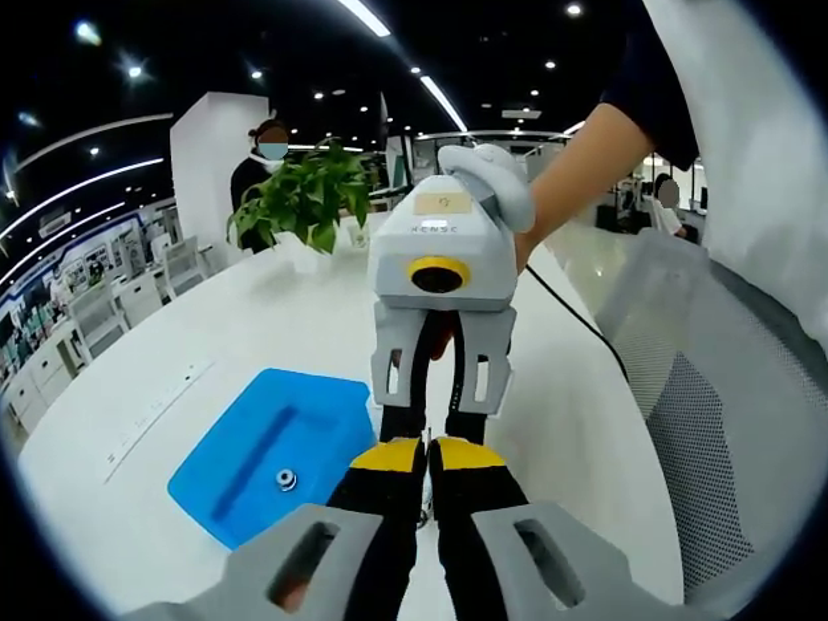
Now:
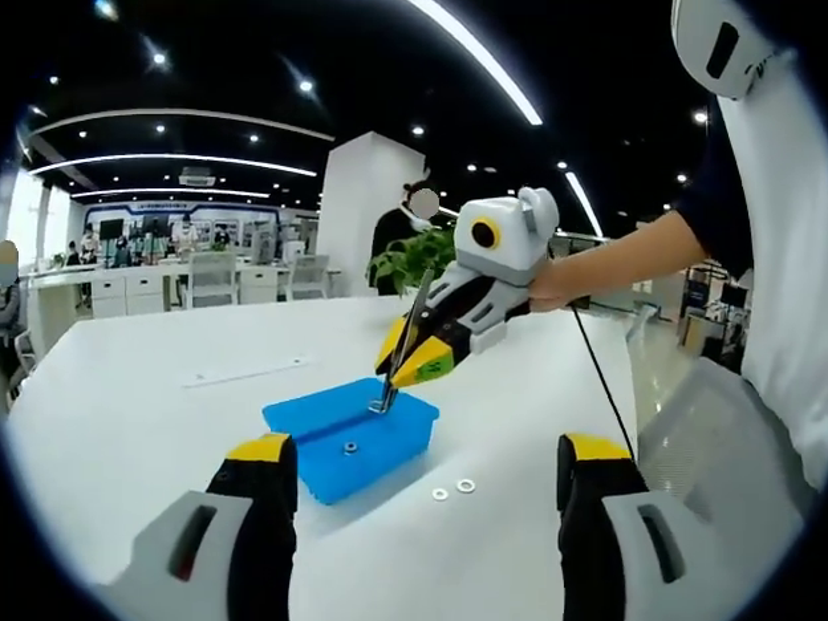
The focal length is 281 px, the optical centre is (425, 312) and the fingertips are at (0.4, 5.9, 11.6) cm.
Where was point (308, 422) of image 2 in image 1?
[226, 467]
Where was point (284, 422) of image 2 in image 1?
[200, 485]
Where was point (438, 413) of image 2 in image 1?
[367, 388]
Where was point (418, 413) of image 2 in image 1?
[344, 396]
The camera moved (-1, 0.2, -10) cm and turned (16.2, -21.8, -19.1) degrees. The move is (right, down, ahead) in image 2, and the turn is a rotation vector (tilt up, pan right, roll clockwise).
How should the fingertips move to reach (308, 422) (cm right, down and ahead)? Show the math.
Match in image 1: (226, 467)
Lens distortion: significant, but it mostly cancels in the depth
With the camera's turn undone = (226, 467) rotated by (-16.2, 21.8, 19.1) degrees = (291, 482)
Parallax in y = 482 − 422 = 60 px
Pixels from centre = 482 − 312 = 170 px
Depth = (focal length × move down − pixels from centre × move ahead) ÷ parallax = (281 × 0.2 − 170 × (-10)) ÷ 60 = (56.2 − (-1700)) ÷ 60 = 1756.2 ÷ 60 = 29.3 cm
Right of the camera ≈ -13.8 cm
Down from the camera ≈ 13.0 cm
Offset = (right, down, depth) − fingertips = (-13.8, 13.0, 29.3) − (0.4, 5.9, 11.6) = (-14.2, 7.1, 17.7) cm
If I closed now, would that point be between the fingertips? no
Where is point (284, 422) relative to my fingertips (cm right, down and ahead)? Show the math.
Match in image 1: (200, 485)
Lens distortion: significant, but it mostly cancels in the depth
With the camera's turn undone = (200, 485) rotated by (-16.2, 21.8, 19.1) degrees = (267, 487)
Parallax in y = 487 − 422 = 65 px
Pixels from centre = 487 − 312 = 175 px
Depth = (focal length × move down − pixels from centre × move ahead) ÷ parallax = (281 × 0.2 − 175 × (-10)) ÷ 65 = (56.2 − (-1750)) ÷ 65 = 1806.2 ÷ 65 = 27.8 cm
Right of the camera ≈ -16.3 cm
Down from the camera ≈ 12.8 cm
Offset = (right, down, depth) − fingertips = (-16.3, 12.8, 27.8) − (0.4, 5.9, 11.6) = (-16.7, 6.9, 16.2) cm
If I closed now, would that point be between the fingertips? no
